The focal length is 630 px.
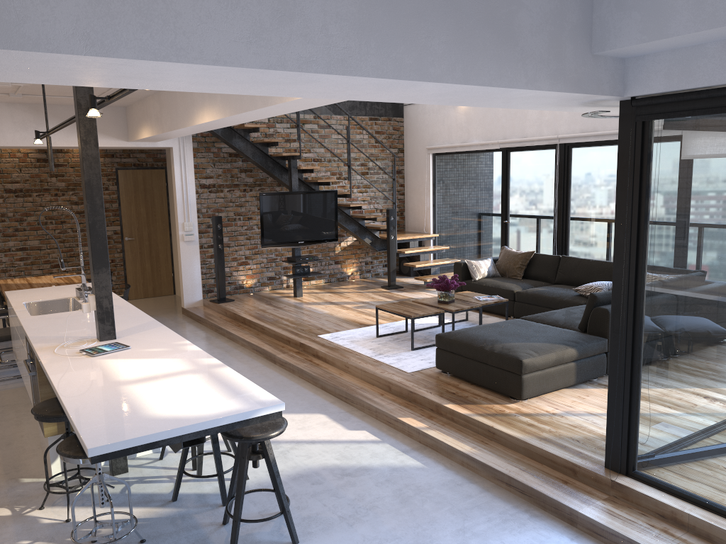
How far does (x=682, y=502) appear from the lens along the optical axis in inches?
127

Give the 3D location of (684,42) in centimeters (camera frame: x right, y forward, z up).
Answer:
(140, 273, 104)

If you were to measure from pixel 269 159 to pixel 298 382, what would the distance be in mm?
4076

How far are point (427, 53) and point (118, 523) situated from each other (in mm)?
2756

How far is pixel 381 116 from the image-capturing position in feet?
34.1

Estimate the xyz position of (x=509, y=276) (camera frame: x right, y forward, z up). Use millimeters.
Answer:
(1862, 7997, 64)

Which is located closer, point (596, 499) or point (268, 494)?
point (596, 499)

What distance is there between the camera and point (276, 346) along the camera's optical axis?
6801 millimetres

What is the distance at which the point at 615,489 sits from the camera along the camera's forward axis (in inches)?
137

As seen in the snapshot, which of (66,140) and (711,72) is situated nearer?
(711,72)

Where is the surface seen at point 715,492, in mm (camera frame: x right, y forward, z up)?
(1754, 3133, -1052)

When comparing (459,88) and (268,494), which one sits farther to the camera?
(268,494)

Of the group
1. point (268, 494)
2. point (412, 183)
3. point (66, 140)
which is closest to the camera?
point (268, 494)

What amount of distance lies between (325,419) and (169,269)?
6.43 m

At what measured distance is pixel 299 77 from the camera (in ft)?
7.47

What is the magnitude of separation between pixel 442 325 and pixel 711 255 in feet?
11.3

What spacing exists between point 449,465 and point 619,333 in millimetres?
1428

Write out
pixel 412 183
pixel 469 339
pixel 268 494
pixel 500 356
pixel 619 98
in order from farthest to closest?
pixel 412 183, pixel 469 339, pixel 500 356, pixel 268 494, pixel 619 98

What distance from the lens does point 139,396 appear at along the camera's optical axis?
293 centimetres

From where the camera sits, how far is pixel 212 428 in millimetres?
2636

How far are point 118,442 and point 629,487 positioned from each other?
8.59ft

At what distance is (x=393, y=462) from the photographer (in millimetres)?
4212

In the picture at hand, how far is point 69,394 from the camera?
9.79ft
